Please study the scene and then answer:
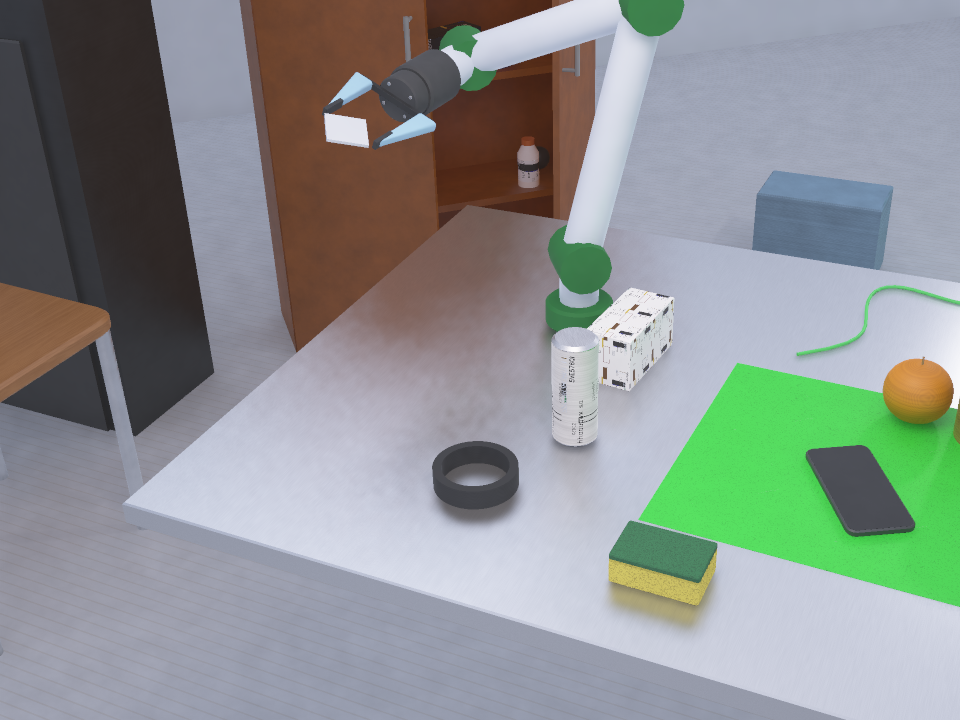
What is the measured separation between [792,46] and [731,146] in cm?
111.4

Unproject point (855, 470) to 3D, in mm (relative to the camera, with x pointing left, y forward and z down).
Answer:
(-412, 1368, 121)

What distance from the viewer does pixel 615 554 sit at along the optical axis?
1220 mm

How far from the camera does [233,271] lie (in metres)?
3.333

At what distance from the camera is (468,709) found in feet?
6.432

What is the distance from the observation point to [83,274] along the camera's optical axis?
2.483 m

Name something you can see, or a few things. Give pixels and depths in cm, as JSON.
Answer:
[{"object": "tile", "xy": [346, 130], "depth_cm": 149.9}]

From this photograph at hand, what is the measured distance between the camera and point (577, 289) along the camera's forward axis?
1.630 metres

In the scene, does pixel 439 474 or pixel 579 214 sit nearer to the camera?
pixel 439 474

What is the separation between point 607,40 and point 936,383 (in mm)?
3511

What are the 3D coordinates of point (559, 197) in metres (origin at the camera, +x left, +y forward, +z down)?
(-0.166, 2.601, -0.339)

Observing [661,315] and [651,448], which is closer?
[651,448]

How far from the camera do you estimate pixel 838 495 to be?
4.366 ft

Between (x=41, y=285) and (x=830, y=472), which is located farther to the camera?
(x=41, y=285)

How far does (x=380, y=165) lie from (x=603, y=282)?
110.8 cm

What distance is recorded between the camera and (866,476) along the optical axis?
1358 mm

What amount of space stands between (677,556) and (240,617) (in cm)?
115.5

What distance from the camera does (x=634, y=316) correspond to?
1559 mm
